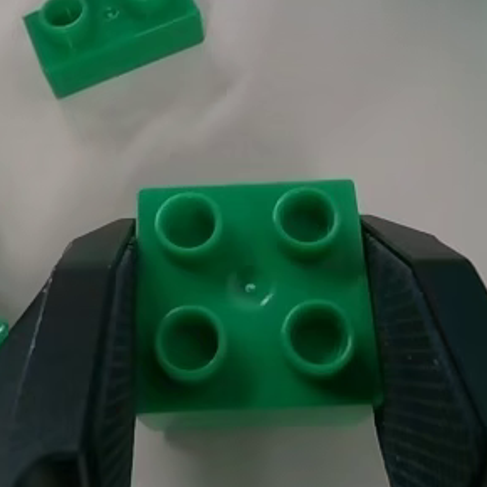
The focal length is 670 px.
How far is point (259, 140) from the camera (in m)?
0.134
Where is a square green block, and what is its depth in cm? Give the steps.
Position in the image: (254, 304)
Edges: (253, 184), (259, 422)
Size in pixels = sqrt((259 - 253)**2 + (422 - 184)**2) = 238 px
Physical size ~ 3.1 cm
Distance = focal length * physical size / size in pixels = 670 * 3.1 / 238 = 8.7 cm
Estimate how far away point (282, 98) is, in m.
0.138
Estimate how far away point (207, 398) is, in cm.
8.1
